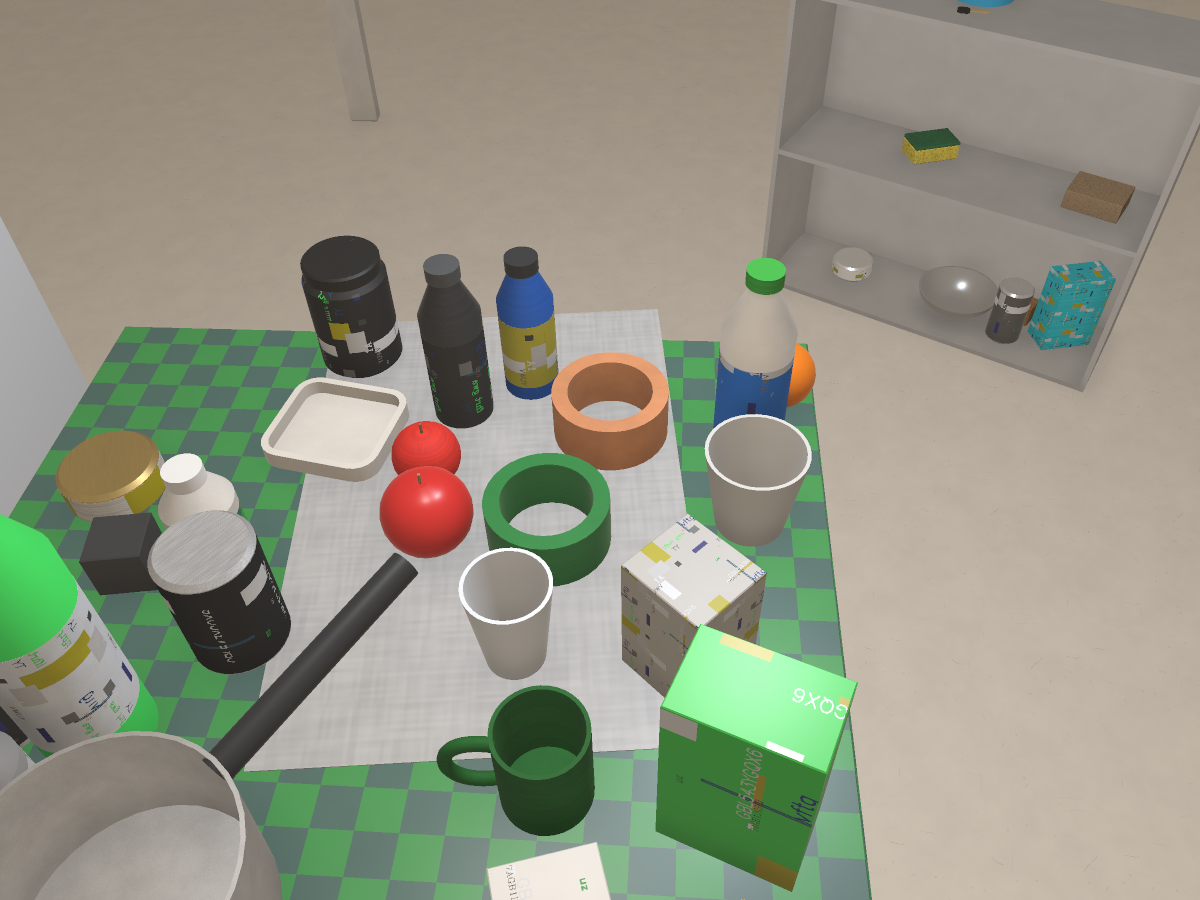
- Range to the cup located at (759, 465)? Use a full sentence.
- The estimated depth of the cup located at (759, 465) from the camera is 854 millimetres.
- which is deeper the cube located at (120, 553) or the box located at (747, 753)
Use a full sentence.
- Between the cube located at (120, 553) and the box located at (747, 753), the greater distance from the camera belongs to the cube.
- How far back is the can located at (111, 475) relative to the spot at pixel (216, 703), as seen by the camera? Use a full sentence.
- Seen from the camera, the can located at (111, 475) lies further off than the spot at pixel (216, 703) by about 115 millimetres.
- For this image, is the spot at pixel (539, 528) less than 400 millimetres away from the camera?
- nope
- What distance separates the spot at pixel (370, 568) from the camera? Use a full sentence.
- The spot at pixel (370, 568) has a depth from the camera of 831 millimetres.
- In this picture, how far from the camera is the spot at pixel (194, 896)? Use a full sentence.
- The spot at pixel (194, 896) lies at roughly 647 millimetres from the camera.
- Guess how far the spot at pixel (72, 486) is from the lens. Use a full sentence.
- The spot at pixel (72, 486) has a depth from the camera of 855 millimetres.
- Check which of the spot at pixel (265, 315) and the spot at pixel (292, 430) is farther from the camera. Use a full sentence.
- Of the spot at pixel (265, 315) and the spot at pixel (292, 430), the one farther from the camera is the spot at pixel (265, 315).
